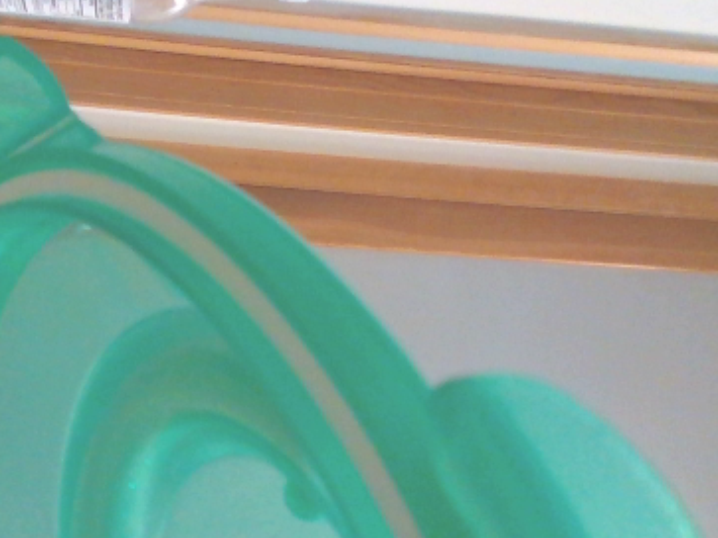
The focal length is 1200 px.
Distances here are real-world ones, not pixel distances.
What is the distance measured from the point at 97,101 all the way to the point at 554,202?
0.943 meters

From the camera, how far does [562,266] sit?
254.6 cm

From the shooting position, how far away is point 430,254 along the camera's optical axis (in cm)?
251.7

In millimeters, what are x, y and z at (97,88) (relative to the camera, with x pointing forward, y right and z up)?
(2217, -483, 336)

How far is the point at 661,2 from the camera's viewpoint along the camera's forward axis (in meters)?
1.241

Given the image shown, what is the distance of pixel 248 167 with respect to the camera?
2.441m

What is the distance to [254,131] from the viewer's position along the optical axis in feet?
7.575

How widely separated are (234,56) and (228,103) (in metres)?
0.088

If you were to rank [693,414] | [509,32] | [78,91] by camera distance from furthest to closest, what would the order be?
1. [693,414]
2. [78,91]
3. [509,32]

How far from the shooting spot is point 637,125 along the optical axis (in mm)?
2322

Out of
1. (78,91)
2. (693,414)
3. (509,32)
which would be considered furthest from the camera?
(693,414)

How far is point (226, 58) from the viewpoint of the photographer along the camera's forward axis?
7.347ft

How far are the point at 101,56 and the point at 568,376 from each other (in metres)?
1.162

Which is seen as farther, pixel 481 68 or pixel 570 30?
pixel 481 68

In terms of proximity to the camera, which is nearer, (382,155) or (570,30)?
(570,30)

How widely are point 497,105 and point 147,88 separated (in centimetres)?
65.2

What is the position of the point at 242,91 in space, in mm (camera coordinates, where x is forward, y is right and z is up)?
(2247, -218, 330)

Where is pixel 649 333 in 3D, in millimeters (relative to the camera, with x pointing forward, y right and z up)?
(2576, 607, -137)

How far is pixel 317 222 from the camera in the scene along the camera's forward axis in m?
2.479

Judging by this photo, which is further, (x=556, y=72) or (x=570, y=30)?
(x=556, y=72)

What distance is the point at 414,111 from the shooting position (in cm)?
227.5

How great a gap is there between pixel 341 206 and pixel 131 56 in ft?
1.751

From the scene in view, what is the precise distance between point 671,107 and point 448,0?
1.199m
